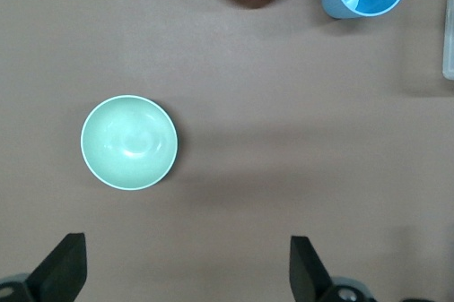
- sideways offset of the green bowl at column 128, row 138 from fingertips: left by 11.7 centimetres
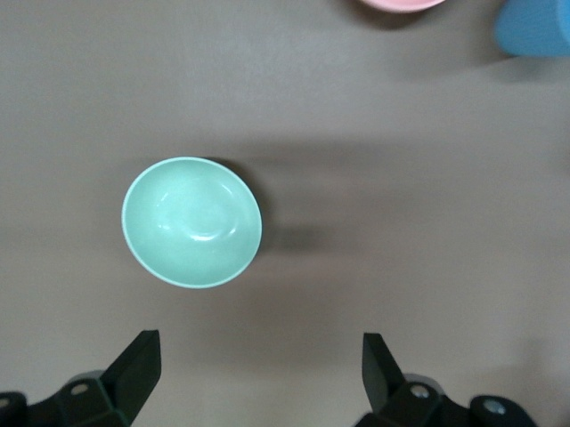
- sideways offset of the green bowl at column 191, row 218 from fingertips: left by 9.4 centimetres
